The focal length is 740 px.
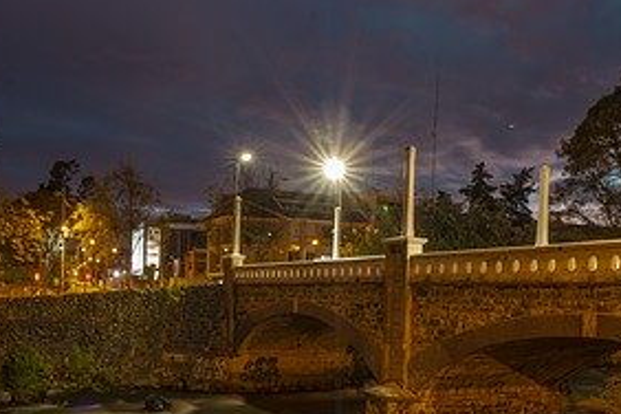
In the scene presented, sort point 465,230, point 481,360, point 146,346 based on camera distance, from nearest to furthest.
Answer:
1. point 481,360
2. point 146,346
3. point 465,230

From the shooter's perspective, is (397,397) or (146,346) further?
(146,346)

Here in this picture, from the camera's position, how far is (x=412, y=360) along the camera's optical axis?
2377 cm

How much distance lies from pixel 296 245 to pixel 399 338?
47707 mm

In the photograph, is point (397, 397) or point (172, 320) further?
point (172, 320)

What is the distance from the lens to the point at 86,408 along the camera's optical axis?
106 feet

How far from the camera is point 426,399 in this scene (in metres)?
24.3

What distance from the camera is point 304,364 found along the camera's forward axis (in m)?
40.1

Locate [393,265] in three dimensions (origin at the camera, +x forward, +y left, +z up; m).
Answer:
(24.72, -2.61, -1.97)

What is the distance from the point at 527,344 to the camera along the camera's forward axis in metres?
21.6

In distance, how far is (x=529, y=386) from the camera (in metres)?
26.8

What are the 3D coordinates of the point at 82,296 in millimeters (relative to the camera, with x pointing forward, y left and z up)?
(43087, 13752, -5327)

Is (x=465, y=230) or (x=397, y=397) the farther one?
(x=465, y=230)

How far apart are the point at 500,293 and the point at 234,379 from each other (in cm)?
2045

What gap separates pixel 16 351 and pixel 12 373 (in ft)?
7.37

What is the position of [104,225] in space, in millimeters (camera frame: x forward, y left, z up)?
(60775, 17293, -1546)

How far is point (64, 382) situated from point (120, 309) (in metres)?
6.77

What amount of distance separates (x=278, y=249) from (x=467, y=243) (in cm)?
2406

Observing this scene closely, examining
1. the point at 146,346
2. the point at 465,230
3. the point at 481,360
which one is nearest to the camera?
the point at 481,360

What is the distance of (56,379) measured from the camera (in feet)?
121

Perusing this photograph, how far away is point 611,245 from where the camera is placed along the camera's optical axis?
17.7m

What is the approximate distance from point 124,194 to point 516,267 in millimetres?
46305

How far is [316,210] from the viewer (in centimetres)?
8064
